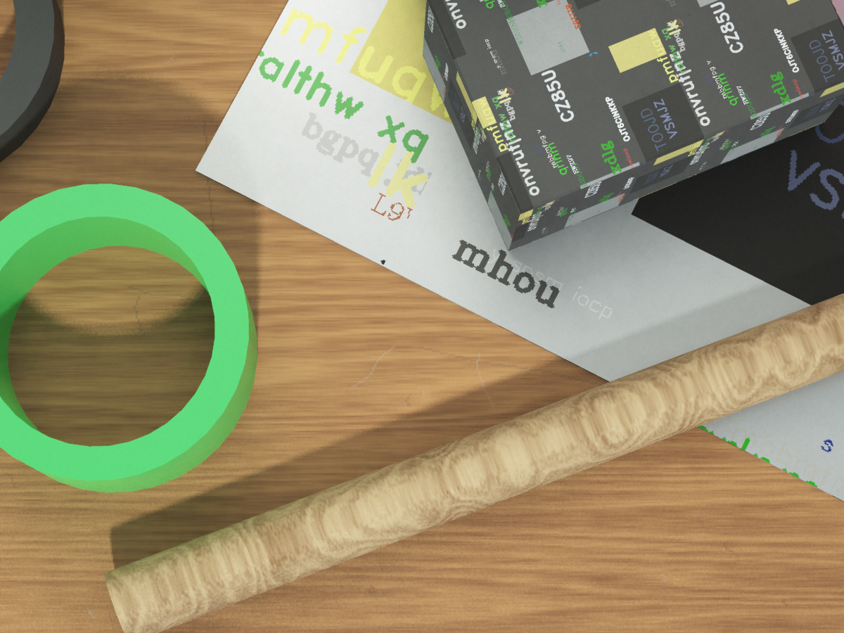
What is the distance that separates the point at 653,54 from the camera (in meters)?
0.666

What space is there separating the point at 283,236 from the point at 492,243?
74 mm

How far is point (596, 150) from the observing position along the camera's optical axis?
660 millimetres

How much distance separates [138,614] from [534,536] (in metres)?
0.138

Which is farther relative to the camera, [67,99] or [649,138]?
[67,99]

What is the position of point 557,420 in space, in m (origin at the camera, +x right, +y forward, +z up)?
(0.045, 0.685, -0.035)

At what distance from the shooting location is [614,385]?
2.269 ft

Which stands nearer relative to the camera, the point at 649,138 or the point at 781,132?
the point at 649,138

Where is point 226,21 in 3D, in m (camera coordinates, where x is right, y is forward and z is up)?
(-0.070, 0.732, 0.106)

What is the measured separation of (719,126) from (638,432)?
0.348 feet

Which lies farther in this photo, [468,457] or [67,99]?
[67,99]

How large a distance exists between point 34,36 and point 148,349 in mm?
115

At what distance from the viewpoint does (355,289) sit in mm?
717

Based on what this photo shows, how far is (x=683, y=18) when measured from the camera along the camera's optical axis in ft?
2.192

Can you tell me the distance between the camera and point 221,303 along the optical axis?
26.25 inches

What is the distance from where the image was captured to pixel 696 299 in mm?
718

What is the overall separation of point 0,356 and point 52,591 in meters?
0.082

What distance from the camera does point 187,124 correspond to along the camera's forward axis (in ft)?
2.381

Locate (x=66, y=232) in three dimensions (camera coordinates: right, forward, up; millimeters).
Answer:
(-119, 683, 28)

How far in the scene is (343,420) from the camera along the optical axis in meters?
0.709

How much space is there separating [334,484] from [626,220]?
0.456 feet
